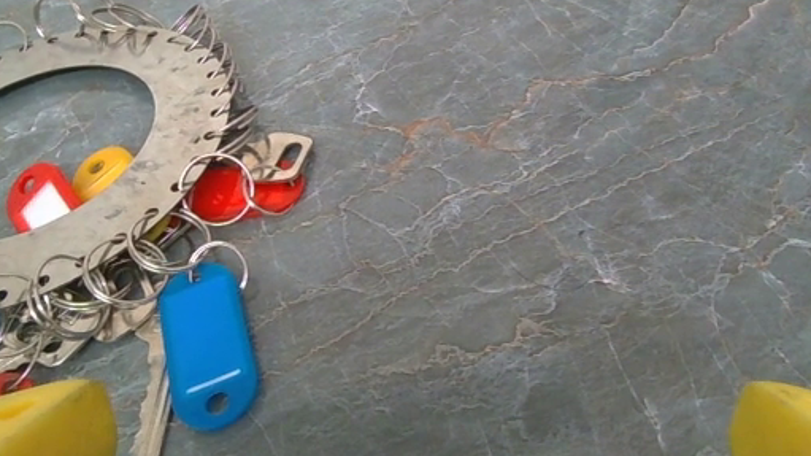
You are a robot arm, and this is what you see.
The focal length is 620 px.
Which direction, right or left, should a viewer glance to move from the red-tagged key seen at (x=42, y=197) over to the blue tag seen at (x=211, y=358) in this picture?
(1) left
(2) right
2
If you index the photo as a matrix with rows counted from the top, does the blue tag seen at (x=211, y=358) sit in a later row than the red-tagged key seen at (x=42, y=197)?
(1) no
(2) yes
2
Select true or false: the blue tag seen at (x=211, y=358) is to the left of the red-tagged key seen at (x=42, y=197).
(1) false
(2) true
1
